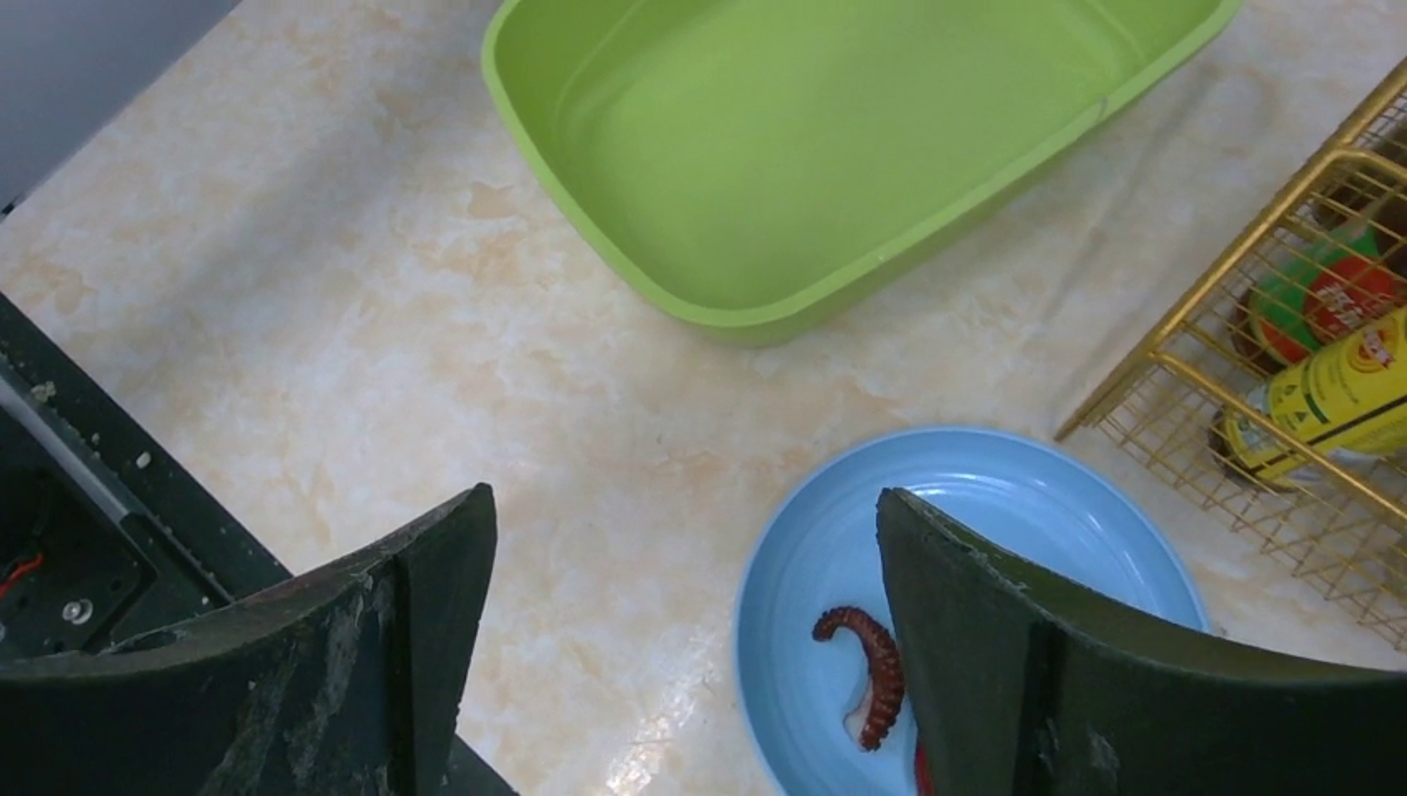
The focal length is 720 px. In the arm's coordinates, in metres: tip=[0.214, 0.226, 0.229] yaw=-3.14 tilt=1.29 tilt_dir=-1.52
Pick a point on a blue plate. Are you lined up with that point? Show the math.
Blue plate: pixel (1004, 481)
Where the gripper would land if it went straight down: (755, 621)
Offset right in the image ≈ 0.120 m
Offset up in the image ≈ 0.063 m
Image right, in the arm's axes = (cos(yaw), sin(yaw)) = (cos(-3.14), sin(-3.14)) = (-1.000, -0.002)
Image up, in the arm's axes = (-sin(yaw), cos(yaw)) = (0.002, -1.000)
Move = offset right × image right + offset up × image up = 0.120 × (-1.000, -0.002) + 0.063 × (0.002, -1.000) = (-0.120, -0.063) m
Target = tip + move = (0.214, 0.226) + (-0.120, -0.063) = (0.094, 0.163) m
Length of the move = √((-0.120)² + (-0.063)²) = 0.136 m
Lined up (within 0.02 m)? 0.136 ≥ 0.02, so no
